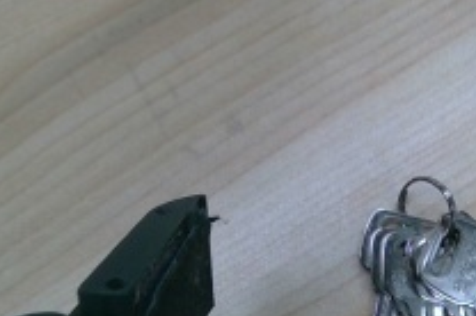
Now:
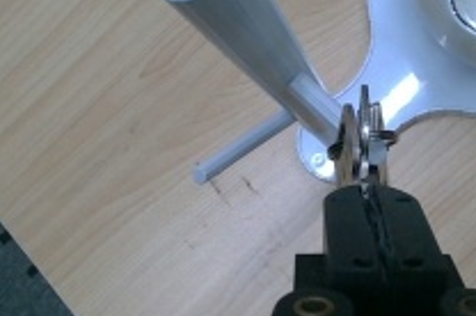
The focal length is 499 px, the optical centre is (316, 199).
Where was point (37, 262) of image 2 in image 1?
out of view
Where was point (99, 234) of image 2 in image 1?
out of view
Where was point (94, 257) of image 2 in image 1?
out of view
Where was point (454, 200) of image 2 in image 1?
out of view
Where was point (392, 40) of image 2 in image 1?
out of view
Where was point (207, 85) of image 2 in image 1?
out of view
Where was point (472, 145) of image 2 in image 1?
out of view
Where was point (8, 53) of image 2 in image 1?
out of view
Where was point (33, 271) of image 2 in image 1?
out of view
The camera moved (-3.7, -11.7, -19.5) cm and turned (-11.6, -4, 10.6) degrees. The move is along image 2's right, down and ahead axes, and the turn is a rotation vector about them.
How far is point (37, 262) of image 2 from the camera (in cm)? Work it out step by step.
Match in image 1: out of view, so can't triangulate
Depth by eye ~ 38.0 cm
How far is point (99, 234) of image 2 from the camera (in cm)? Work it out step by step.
Match in image 1: out of view, so can't triangulate
Depth by eye ~ 37.3 cm
